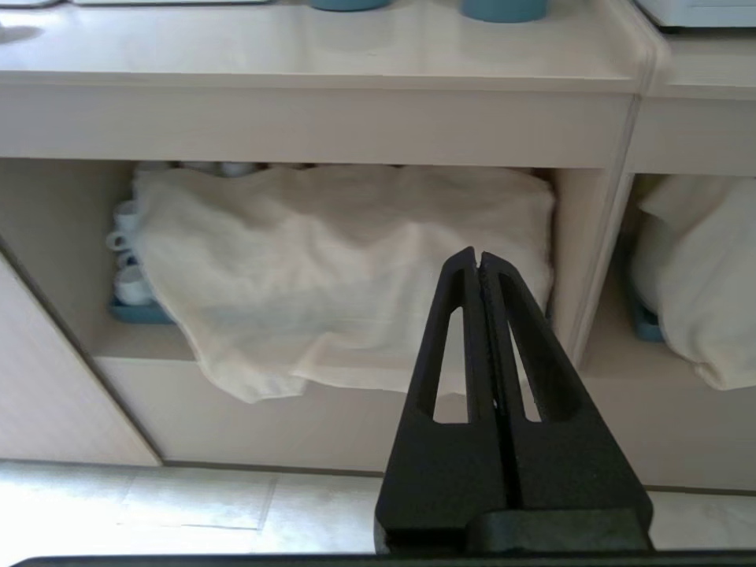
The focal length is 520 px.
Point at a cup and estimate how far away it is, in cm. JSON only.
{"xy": [134, 292], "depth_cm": 91.2}
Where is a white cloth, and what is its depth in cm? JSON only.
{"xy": [294, 257], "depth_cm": 83.2}
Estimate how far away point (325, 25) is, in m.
0.64
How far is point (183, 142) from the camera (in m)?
0.59
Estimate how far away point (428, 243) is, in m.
0.80
